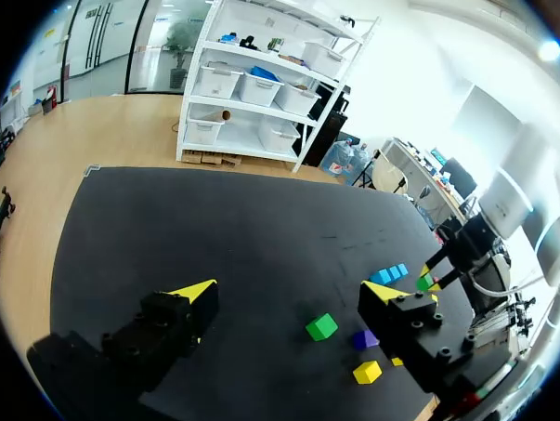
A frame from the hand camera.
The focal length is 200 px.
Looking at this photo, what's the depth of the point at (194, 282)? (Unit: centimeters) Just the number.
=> 24.7
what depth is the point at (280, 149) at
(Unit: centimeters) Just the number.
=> 170.3
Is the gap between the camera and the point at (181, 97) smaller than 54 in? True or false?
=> False
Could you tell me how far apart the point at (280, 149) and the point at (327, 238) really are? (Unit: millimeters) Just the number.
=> 1434
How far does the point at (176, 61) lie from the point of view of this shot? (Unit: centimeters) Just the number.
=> 182.3
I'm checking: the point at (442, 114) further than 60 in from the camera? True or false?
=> True
